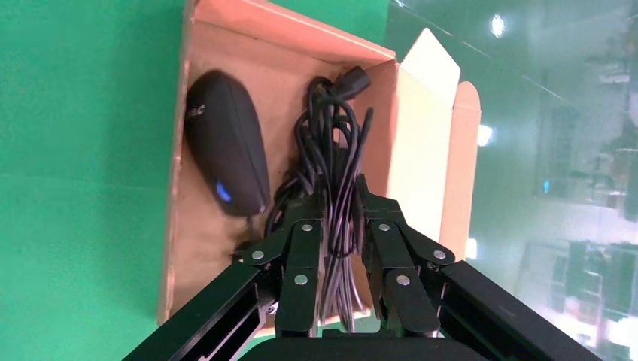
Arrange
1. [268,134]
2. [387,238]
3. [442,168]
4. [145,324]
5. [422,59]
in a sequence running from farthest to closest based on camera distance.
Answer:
[442,168] > [422,59] > [268,134] > [145,324] > [387,238]

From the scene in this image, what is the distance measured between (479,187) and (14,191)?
51.7 cm

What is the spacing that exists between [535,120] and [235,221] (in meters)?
0.565

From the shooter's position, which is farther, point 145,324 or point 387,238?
point 145,324

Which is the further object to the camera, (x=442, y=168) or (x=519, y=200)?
(x=519, y=200)

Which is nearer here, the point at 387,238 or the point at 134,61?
the point at 387,238

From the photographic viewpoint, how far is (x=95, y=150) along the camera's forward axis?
219 millimetres

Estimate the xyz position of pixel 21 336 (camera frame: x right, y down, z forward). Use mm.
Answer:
(-187, 95, 203)

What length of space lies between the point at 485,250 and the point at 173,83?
0.494 meters

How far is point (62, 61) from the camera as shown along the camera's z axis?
0.677 feet

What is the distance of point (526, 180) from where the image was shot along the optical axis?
0.576 metres

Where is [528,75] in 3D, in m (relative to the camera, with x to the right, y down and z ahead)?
(0.355, -0.186, 0.556)

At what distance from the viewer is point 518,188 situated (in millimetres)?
563

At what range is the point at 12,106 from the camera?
194mm

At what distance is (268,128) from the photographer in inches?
11.36

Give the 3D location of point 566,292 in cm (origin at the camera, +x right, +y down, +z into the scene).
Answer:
(54.6, 24.3, 72.4)

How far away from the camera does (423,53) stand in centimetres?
35.2

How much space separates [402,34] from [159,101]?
0.911 ft

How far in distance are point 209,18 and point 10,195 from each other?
17.5cm

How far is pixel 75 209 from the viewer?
0.215 metres

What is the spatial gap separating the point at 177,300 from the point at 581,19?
34.44 inches

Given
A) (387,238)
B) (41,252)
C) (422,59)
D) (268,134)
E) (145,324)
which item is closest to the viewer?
(387,238)

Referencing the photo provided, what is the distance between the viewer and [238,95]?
22.9cm
